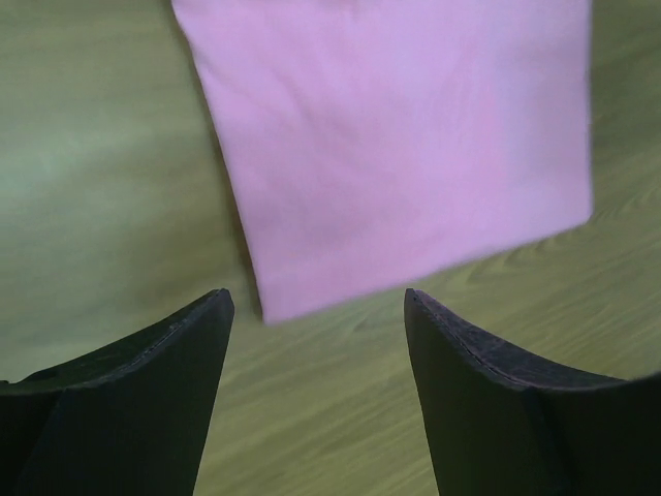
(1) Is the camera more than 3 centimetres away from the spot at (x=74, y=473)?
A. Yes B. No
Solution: A
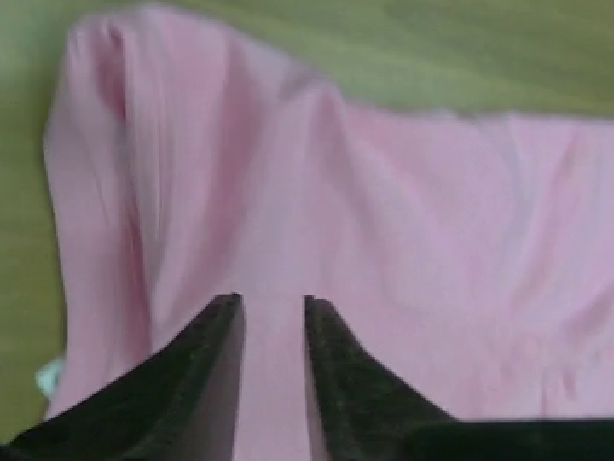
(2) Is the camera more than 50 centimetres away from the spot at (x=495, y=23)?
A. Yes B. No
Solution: B
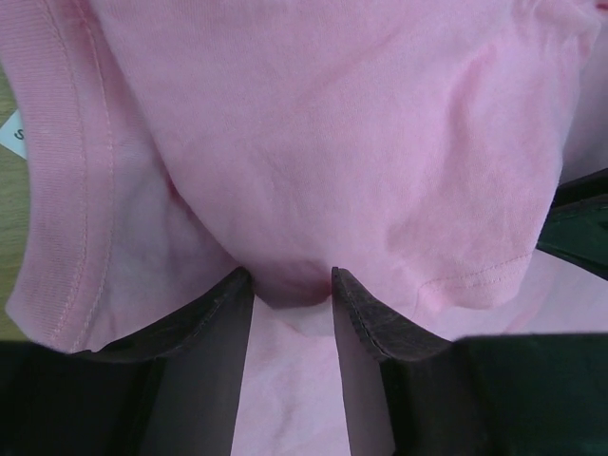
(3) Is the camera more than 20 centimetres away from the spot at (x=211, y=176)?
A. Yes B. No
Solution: B
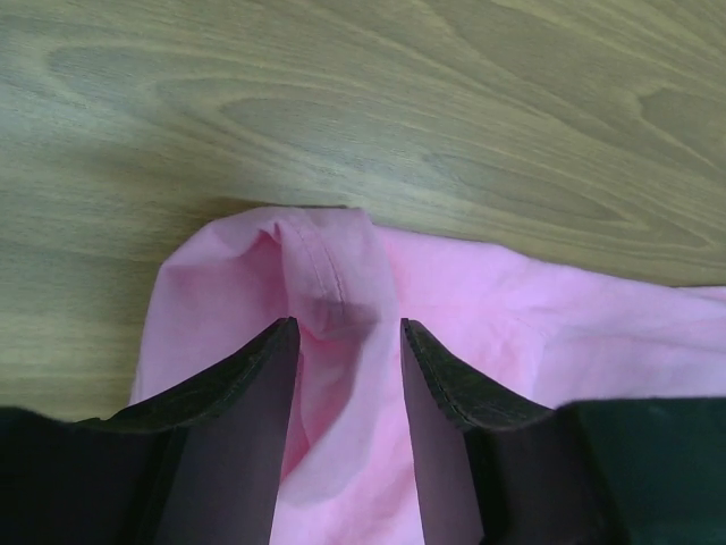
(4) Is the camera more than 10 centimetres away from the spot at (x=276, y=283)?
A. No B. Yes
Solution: B
